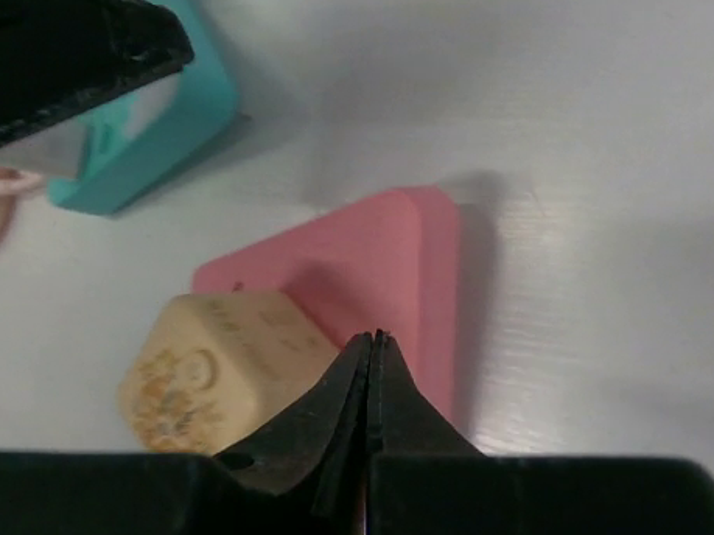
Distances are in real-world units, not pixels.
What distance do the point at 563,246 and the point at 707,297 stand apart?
0.181 feet

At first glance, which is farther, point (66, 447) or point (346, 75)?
point (66, 447)

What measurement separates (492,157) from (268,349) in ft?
0.41

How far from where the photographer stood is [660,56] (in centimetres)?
22.4

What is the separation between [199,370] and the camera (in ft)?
0.66

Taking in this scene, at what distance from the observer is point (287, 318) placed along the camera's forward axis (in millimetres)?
235

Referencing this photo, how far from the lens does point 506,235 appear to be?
0.825ft

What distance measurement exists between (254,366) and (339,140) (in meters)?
0.14

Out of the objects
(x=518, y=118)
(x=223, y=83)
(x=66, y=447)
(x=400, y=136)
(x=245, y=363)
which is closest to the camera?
(x=245, y=363)

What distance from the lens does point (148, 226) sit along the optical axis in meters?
0.36

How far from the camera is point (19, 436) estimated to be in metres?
0.41

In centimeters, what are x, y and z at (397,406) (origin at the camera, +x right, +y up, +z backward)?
(0.7, -2.2, -9.7)

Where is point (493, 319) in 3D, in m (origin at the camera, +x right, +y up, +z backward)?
(0.057, -0.022, -0.252)

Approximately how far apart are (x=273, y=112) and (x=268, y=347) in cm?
15.1

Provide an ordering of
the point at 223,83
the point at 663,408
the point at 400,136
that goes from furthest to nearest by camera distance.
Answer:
the point at 223,83 → the point at 400,136 → the point at 663,408

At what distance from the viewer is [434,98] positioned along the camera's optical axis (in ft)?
0.89

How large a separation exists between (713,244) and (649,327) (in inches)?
1.47

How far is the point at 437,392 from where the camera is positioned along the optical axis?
234mm

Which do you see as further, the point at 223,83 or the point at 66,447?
the point at 66,447

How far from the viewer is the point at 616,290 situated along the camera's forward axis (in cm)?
22.8

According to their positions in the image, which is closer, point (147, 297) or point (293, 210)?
point (293, 210)

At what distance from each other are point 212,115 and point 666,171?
0.20 metres

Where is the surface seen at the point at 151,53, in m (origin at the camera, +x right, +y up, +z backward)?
(-0.050, 0.052, -0.153)
